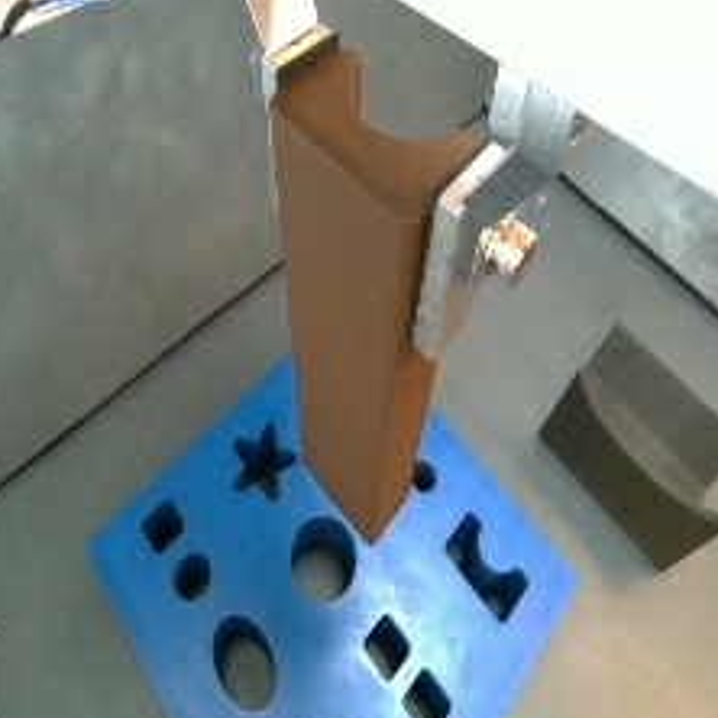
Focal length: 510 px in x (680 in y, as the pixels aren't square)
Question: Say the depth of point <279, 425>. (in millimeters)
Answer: 354 millimeters

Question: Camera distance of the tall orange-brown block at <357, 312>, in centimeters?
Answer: 14.2 centimeters

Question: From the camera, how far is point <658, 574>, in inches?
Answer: 15.4 inches

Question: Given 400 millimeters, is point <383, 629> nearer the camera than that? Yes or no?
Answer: yes

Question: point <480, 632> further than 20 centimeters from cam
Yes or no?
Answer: yes

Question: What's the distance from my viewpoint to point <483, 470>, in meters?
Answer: 0.357 meters

